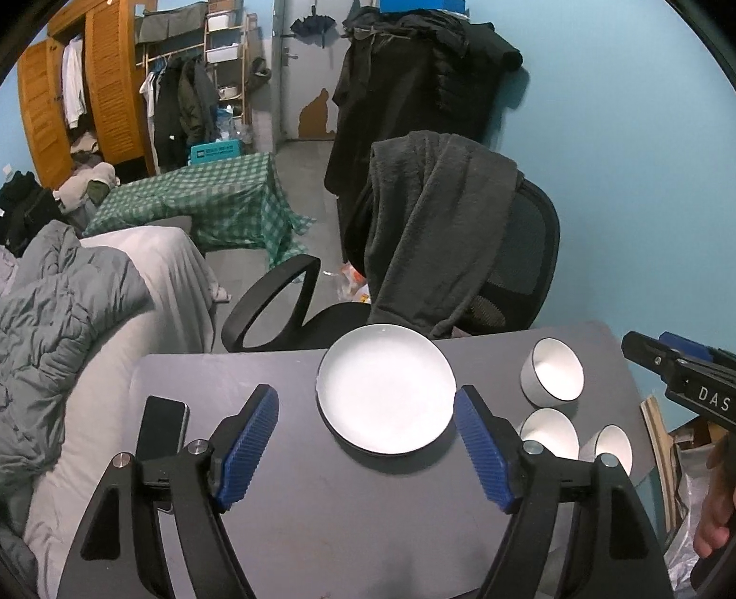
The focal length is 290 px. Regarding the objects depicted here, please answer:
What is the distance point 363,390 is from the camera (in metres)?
0.352

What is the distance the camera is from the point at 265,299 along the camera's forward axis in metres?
0.516

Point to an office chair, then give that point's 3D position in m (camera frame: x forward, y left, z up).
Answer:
[508, 257], at (0.517, -0.273, 0.083)

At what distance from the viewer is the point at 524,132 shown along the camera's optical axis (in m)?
0.697

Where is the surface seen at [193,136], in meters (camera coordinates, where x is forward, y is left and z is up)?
(1.371, 1.074, 1.025)

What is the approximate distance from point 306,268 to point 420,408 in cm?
38.0

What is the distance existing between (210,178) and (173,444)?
1.400 m

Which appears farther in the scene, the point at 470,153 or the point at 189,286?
the point at 189,286

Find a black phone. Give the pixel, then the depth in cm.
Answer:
(159, 427), 28.1 cm

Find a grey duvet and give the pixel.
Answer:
(58, 300)

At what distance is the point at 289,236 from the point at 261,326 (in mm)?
568

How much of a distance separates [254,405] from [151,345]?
819mm

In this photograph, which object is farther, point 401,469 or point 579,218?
point 579,218

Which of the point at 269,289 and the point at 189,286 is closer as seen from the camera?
the point at 269,289

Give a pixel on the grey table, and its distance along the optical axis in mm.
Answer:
(318, 513), 263 mm

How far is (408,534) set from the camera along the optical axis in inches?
10.05

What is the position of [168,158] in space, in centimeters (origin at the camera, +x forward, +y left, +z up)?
(142.6, 129.8, 94.7)

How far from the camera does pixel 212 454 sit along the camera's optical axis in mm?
66

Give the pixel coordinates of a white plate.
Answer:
[386, 393]

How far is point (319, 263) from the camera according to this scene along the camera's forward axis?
643 mm

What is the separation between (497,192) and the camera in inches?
18.13

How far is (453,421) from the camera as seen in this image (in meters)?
0.354
